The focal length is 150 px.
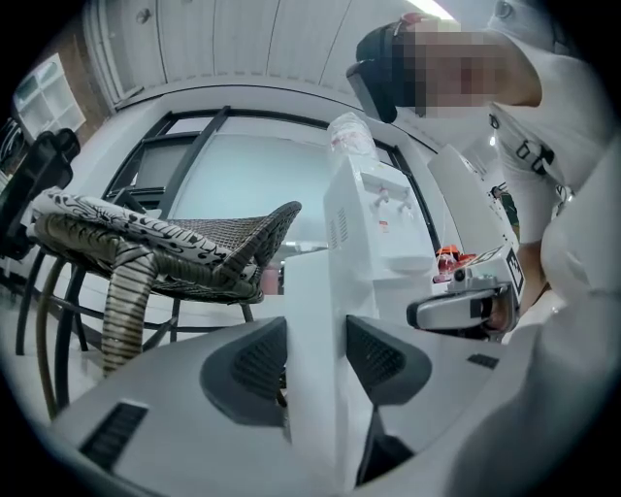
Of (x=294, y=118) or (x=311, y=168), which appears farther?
(x=294, y=118)

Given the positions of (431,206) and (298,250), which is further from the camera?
(431,206)

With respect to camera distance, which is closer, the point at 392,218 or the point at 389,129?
the point at 392,218

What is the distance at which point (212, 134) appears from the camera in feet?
3.911

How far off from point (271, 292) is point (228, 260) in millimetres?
472

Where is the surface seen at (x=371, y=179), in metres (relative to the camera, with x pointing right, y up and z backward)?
(0.195, 0.226, -0.444)

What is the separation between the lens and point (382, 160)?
1829 mm

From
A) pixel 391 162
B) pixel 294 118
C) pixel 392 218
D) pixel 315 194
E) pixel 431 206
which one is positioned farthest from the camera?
pixel 391 162

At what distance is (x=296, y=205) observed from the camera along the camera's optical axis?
0.276 m

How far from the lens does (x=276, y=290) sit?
0.567m

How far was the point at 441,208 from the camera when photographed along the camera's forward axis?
51.36 inches

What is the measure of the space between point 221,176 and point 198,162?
0.343 metres

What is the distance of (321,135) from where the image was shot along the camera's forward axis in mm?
1696

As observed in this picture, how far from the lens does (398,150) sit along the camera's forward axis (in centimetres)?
190.9

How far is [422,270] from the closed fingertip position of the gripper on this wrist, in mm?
384

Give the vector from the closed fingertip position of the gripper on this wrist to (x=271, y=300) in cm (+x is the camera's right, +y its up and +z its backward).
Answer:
(-17.4, -16.1, -43.2)

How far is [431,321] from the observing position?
9.0cm

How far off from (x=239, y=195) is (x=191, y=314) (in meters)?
0.938

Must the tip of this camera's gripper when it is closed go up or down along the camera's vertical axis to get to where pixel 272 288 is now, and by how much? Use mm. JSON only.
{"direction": "down", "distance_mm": 119}

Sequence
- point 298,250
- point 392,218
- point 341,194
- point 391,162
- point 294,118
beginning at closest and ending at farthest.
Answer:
point 392,218 < point 341,194 < point 298,250 < point 294,118 < point 391,162

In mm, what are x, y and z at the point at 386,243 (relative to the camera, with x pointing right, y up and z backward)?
(211, 9, -390)

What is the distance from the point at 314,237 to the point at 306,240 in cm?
7.7

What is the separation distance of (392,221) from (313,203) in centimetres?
88.8

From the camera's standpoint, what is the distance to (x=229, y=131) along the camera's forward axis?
131.4 centimetres

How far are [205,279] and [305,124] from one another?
2358 millimetres

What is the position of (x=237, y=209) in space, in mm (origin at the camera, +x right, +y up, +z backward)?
(-587, 287, -1031)

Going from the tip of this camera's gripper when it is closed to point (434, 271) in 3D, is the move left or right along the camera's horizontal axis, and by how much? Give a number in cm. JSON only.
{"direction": "right", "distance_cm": 37.4}
